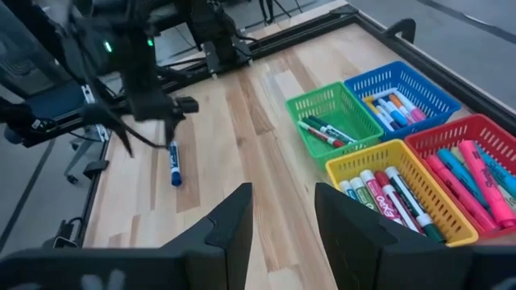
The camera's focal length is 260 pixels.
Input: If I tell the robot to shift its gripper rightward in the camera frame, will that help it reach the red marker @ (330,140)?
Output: Yes.
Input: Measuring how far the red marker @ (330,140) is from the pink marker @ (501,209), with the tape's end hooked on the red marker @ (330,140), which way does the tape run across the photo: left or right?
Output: Right.
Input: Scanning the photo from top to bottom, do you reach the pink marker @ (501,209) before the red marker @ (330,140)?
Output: No.
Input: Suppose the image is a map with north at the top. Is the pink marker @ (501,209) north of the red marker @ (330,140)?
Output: No.
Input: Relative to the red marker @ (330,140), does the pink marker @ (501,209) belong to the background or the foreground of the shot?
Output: The foreground.
